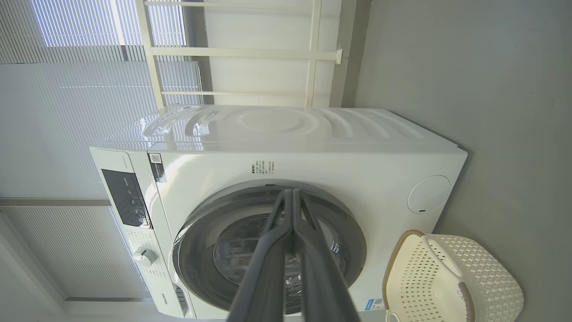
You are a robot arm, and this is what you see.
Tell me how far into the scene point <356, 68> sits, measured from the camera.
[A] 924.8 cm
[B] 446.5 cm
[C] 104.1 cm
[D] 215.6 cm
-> [C] 104.1 cm
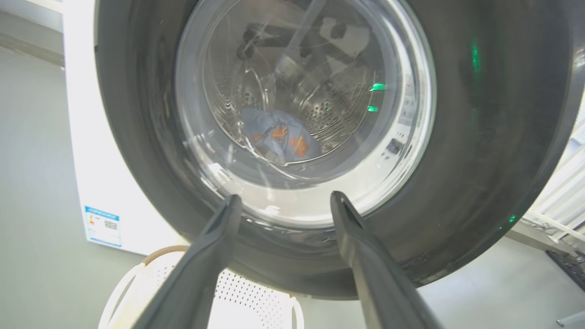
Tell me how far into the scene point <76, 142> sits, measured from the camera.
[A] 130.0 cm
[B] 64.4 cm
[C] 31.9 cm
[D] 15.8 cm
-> [C] 31.9 cm
